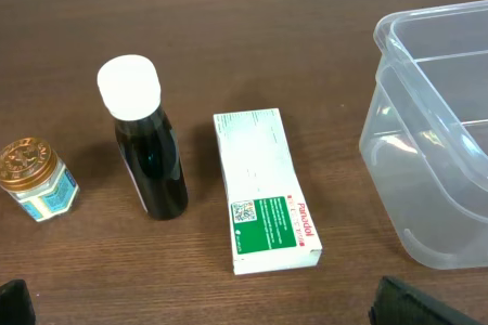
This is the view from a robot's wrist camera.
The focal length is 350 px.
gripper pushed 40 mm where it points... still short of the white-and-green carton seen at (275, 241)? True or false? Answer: True.
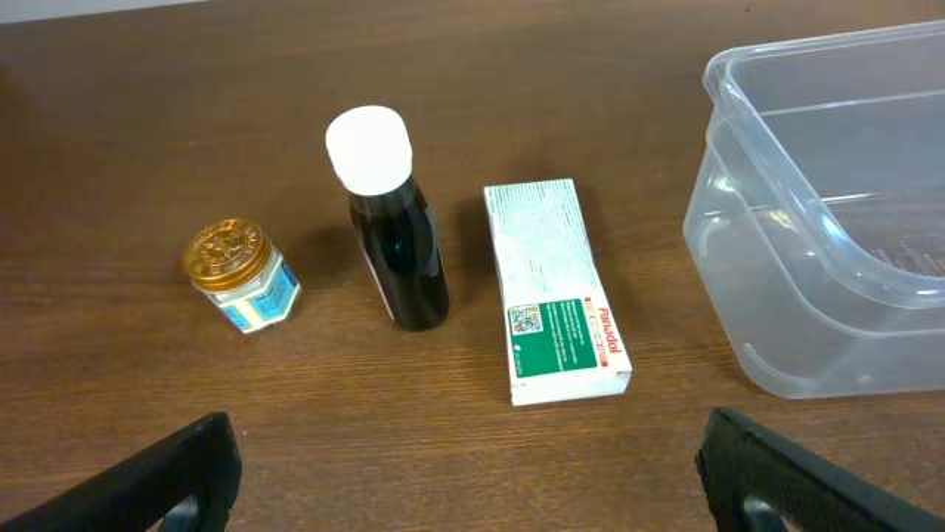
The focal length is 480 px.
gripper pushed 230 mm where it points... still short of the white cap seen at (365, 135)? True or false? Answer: False.
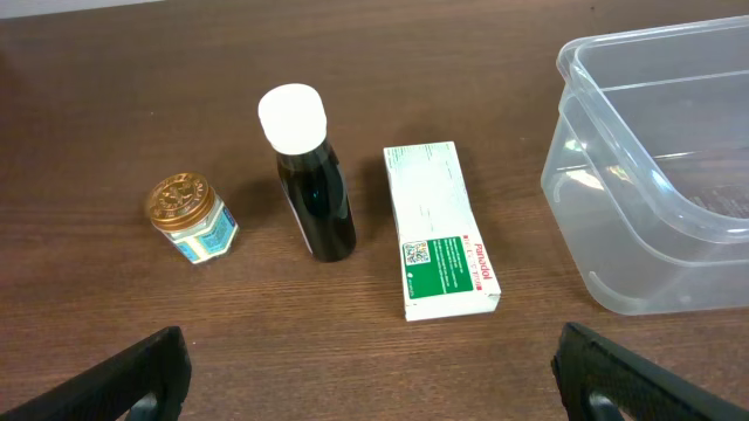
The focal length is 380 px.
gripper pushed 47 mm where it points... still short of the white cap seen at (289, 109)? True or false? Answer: True.
